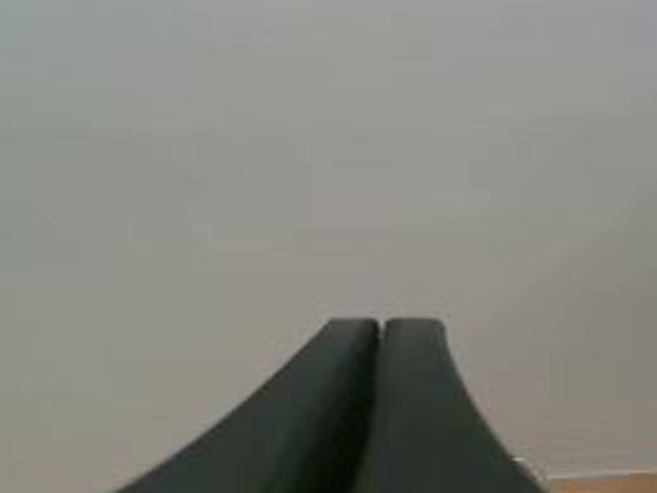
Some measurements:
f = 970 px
Find the depth of the surface at (x=250, y=295). Answer: 58.5 centimeters
So how far away from us is the surface at (x=566, y=382) in this picture? Answer: 59.1 centimeters
I want to know how far the surface at (x=250, y=295) is from the surface at (x=566, y=382). Answer: 19.7 centimeters
Which object, the surface at (x=538, y=113) or the surface at (x=123, y=456), has more distance to the camera? Answer: The surface at (x=123, y=456)
what's the real distance the surface at (x=411, y=280) to the surface at (x=416, y=197) Answer: 5.2 centimeters
Range to the surface at (x=640, y=334)? Answer: 57.3 centimeters
Along the viewing direction, how far away is the surface at (x=416, y=197)? Answer: 55.0 centimeters
